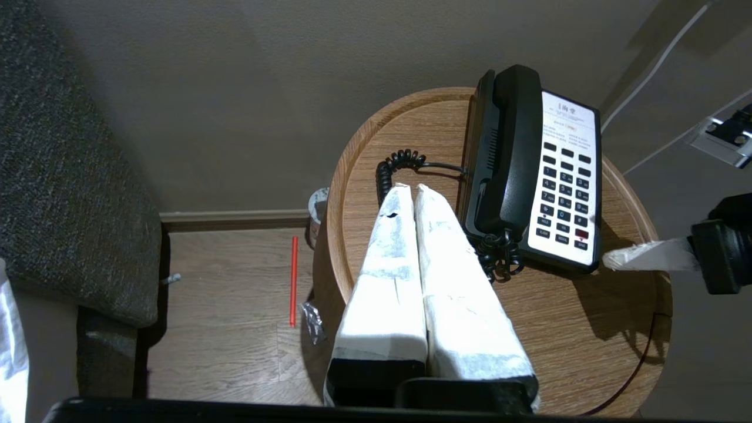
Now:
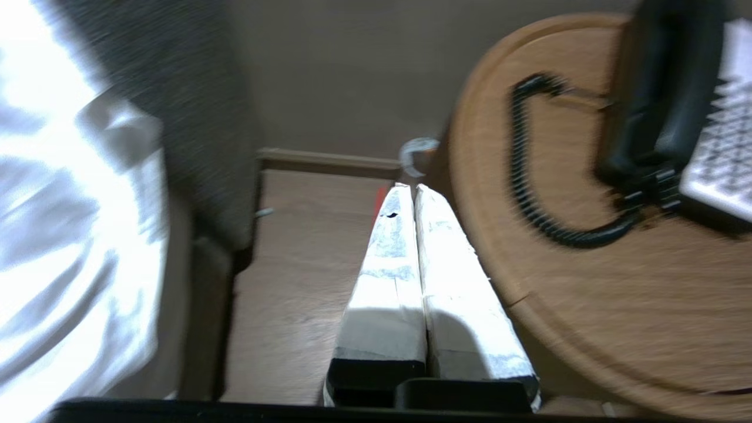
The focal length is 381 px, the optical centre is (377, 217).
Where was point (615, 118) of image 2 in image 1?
[467, 185]
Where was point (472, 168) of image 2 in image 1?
[345, 249]
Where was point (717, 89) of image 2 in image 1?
[536, 162]
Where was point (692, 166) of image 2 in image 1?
[530, 225]
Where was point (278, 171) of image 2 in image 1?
[184, 233]
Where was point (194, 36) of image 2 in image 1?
[56, 134]
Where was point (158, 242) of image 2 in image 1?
[21, 372]
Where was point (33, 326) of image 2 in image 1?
out of view
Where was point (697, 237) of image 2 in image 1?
[545, 281]
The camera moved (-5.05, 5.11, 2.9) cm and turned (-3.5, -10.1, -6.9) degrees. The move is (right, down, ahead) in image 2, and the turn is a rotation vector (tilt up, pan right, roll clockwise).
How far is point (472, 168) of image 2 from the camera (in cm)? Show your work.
Same point in image 1: (345, 249)
Lens distortion: small
With the camera's turn undone = (345, 249) rotated by (3.5, 10.1, 6.9) degrees = (410, 226)
Parallax in x = 410 - 472 = -62 px
Pixels from centre = 410 - 377 = 33 px
Depth = (focal length * move right - pixels from centre * move ahead) / parallax = (381 * (-5.05) - 33 * 2.9) / (-62) = (-1924.05 - 95.7) / (-62) = -2019.75 / (-62) = 32.6 cm
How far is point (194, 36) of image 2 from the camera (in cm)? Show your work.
Same point in image 1: (56, 134)
Lens distortion: small
With the camera's turn undone = (56, 134) rotated by (3.5, 10.1, 6.9) degrees = (164, 90)
Parallax in y = 90 - 36 = 54 px
Pixels from centre = 90 - 217 = -127 px
Depth = (focal length * move down - pixels from centre * move ahead) / parallax = (381 * 5.11 - (-127) * 2.9) / 54 = (1946.91 - (-368.3)) / 54 = 2315.21 / 54 = 42.9 cm
